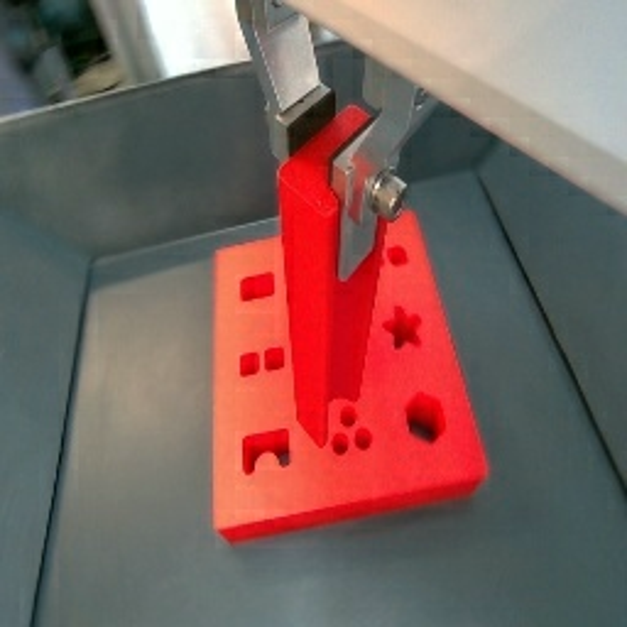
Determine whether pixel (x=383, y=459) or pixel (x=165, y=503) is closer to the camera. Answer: pixel (x=383, y=459)
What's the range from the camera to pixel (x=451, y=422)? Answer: around 32.9 cm
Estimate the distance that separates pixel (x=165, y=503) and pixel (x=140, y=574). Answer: around 4.9 cm
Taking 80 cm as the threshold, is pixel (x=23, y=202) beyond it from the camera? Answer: no
